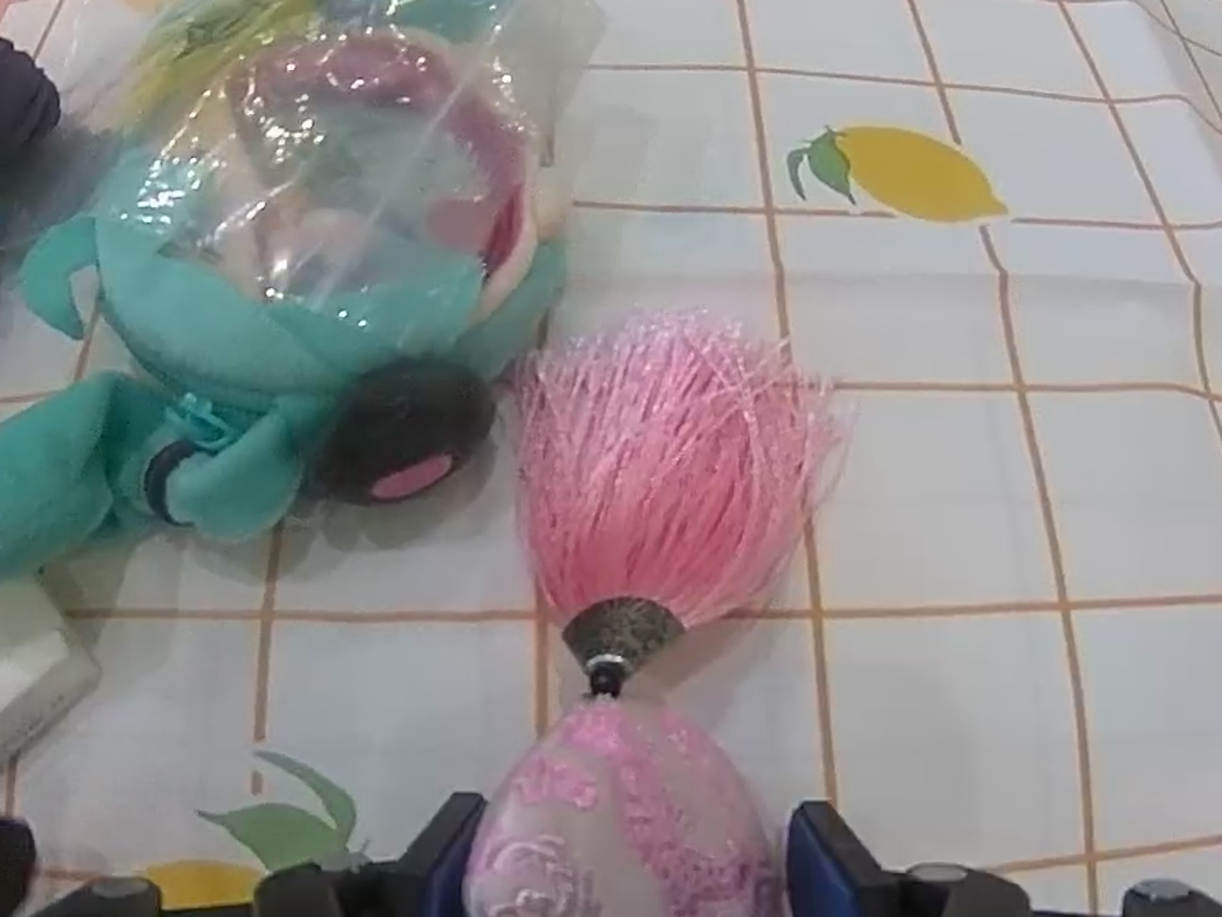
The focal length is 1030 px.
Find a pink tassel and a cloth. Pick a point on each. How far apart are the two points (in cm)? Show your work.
Pink tassel: pixel (676, 466), depth ≈ 17.2 cm
Cloth: pixel (1074, 342), depth ≈ 20.3 cm
Gap across the image ≈ 9.2 cm
Depth gap = 20.3 − 17.2 = 3.1 cm
Distance = √(gap across the image² + depth gap²) = √(9.2² + 3.1²) = 9.7 cm
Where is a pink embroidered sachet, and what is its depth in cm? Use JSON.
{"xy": [621, 891], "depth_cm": 10.3}
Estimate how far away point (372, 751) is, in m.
0.165
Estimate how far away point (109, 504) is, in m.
0.158
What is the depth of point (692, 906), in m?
0.104
